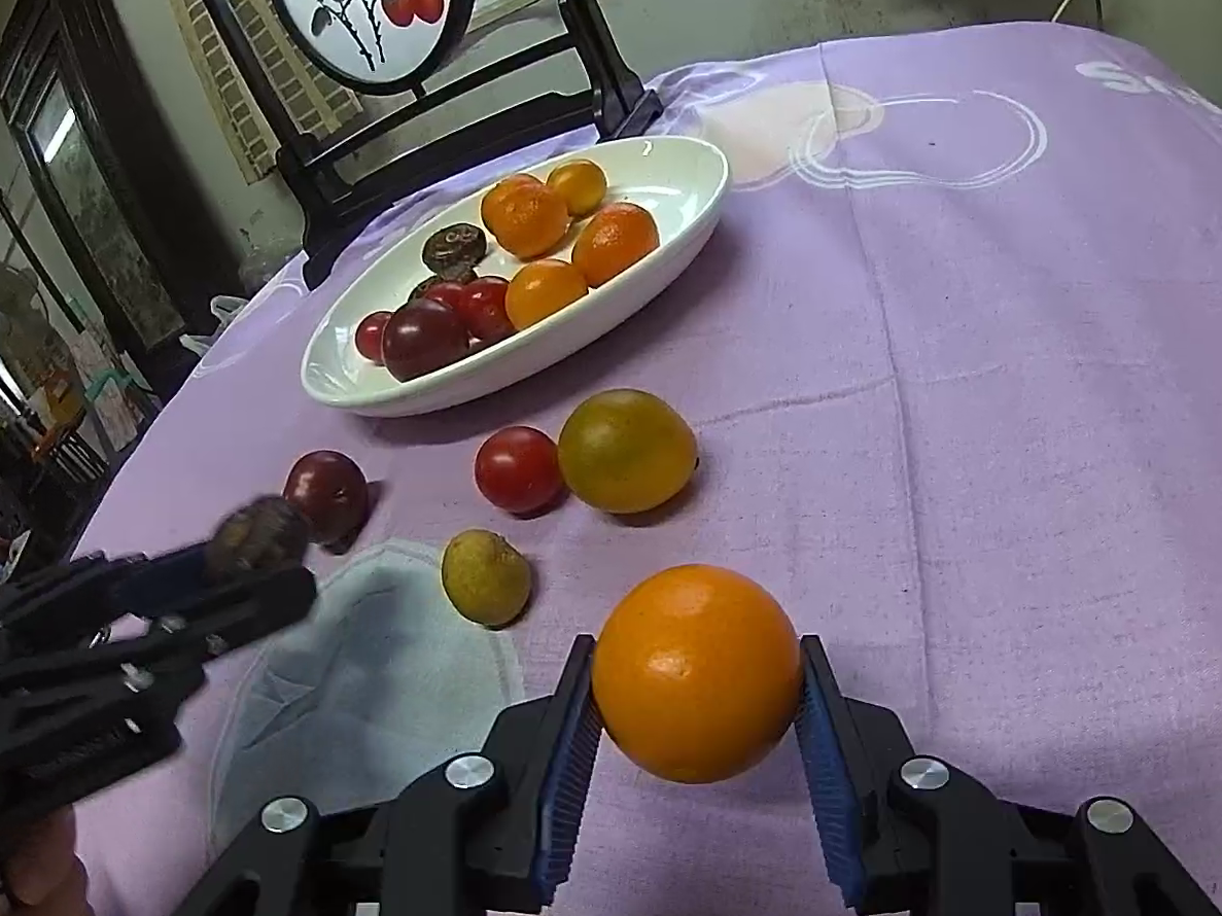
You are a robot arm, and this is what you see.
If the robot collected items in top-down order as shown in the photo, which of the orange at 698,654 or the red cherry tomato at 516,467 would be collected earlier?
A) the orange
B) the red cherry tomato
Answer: B
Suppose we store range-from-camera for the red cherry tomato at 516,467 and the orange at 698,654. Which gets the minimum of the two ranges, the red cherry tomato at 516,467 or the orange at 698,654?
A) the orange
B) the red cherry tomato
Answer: A
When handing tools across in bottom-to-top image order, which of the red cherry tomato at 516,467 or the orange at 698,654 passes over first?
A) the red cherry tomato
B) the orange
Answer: B
